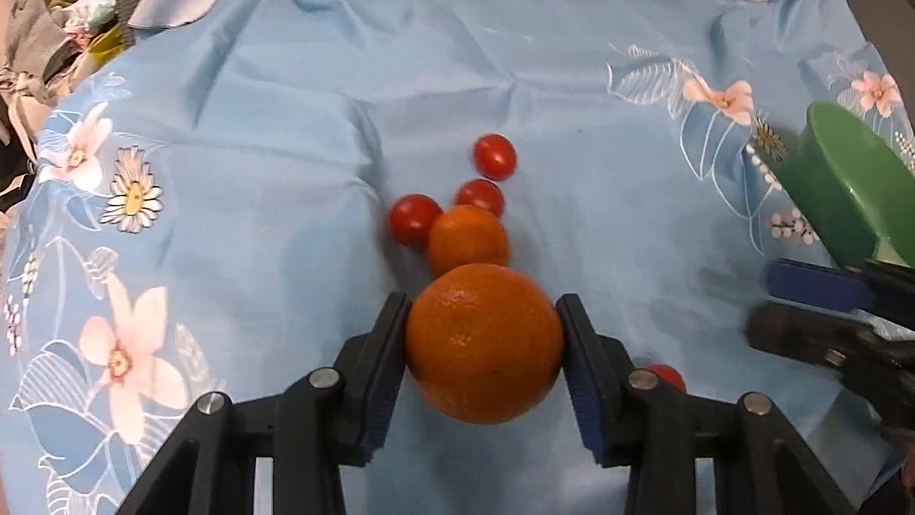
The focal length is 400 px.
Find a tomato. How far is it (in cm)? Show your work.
Location: (493, 151)
Edges: (473, 157), (516, 157)
Size in pixels = 516 - 473 = 43 px
Actual size: about 2.6 cm
Distance = focal length * actual size / size in pixels = 400 * 2.6 / 43 = 24.2 cm
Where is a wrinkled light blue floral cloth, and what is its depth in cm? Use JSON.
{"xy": [199, 238], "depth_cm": 17.9}
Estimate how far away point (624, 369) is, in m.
0.081
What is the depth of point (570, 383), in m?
0.095
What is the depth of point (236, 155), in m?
0.196
